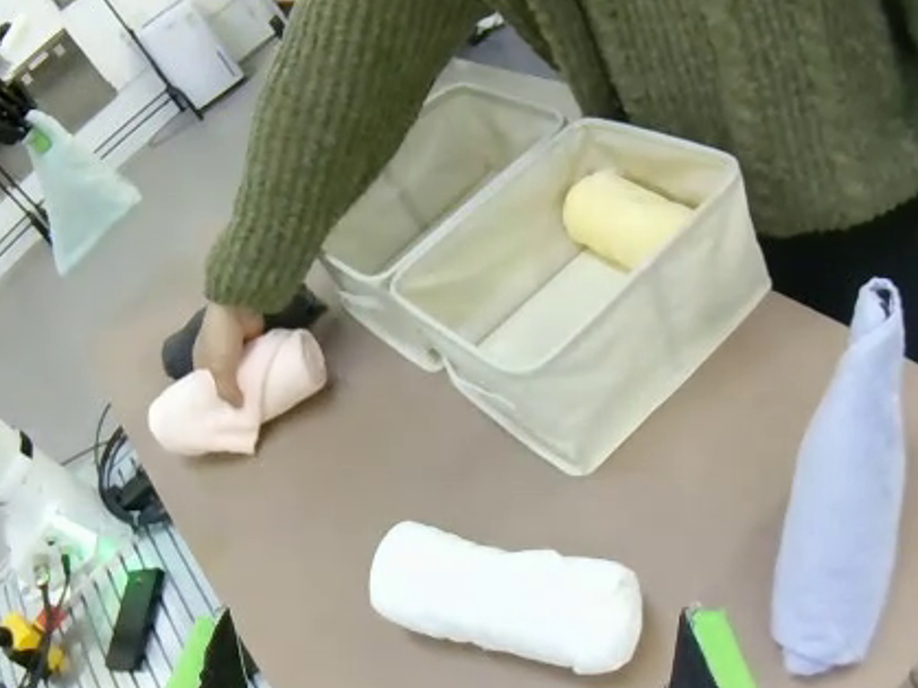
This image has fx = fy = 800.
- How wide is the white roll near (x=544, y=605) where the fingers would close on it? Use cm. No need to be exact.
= 7
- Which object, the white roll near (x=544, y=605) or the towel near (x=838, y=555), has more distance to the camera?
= white roll
